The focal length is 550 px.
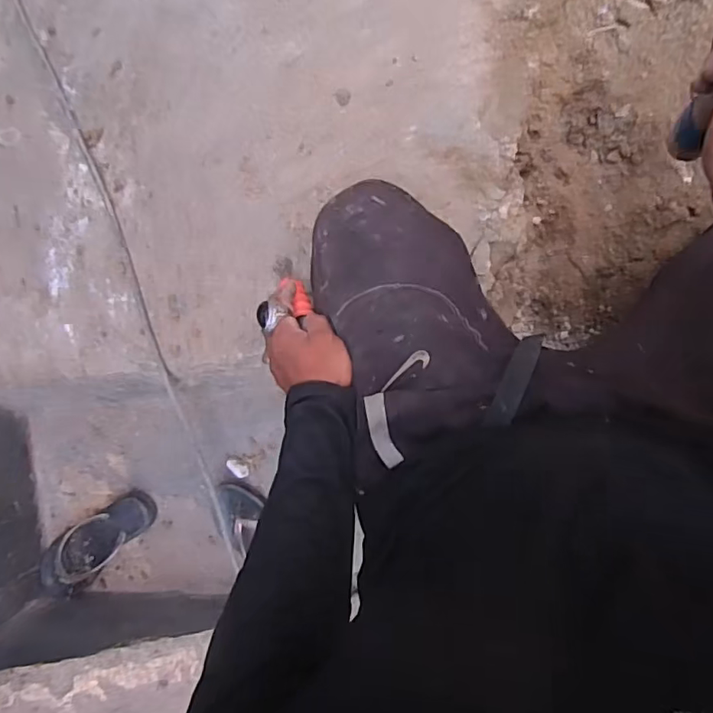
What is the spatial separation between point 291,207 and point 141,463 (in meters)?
0.479

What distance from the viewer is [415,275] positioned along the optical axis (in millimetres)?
564

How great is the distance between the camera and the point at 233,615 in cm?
44.6

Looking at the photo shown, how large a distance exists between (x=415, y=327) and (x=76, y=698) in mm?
686

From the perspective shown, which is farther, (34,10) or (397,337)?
(34,10)

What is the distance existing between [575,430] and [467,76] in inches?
17.80

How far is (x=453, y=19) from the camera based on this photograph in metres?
0.665

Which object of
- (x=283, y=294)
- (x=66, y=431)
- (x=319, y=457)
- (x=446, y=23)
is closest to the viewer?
(x=319, y=457)

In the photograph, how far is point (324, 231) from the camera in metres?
0.598

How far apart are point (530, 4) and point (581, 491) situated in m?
0.602

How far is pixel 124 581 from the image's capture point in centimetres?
91.3

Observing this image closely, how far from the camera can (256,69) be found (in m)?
0.712

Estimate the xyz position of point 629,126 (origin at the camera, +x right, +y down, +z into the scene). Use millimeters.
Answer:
(349, -293, 702)

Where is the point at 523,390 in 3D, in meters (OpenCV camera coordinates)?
(0.151, 0.031, 0.491)

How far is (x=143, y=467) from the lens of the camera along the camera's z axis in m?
0.888

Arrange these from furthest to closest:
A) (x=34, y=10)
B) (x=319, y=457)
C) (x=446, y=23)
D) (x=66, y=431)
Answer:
(x=66, y=431) > (x=34, y=10) > (x=446, y=23) > (x=319, y=457)

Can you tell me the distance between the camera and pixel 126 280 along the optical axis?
749mm

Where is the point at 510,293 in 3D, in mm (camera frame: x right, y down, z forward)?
(210, -85, 746)

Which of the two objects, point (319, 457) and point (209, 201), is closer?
point (319, 457)

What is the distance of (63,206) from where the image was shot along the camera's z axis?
0.754m

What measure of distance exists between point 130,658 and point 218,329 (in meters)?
0.472

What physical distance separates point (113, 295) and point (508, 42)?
0.596 m

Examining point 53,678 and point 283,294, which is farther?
point 53,678
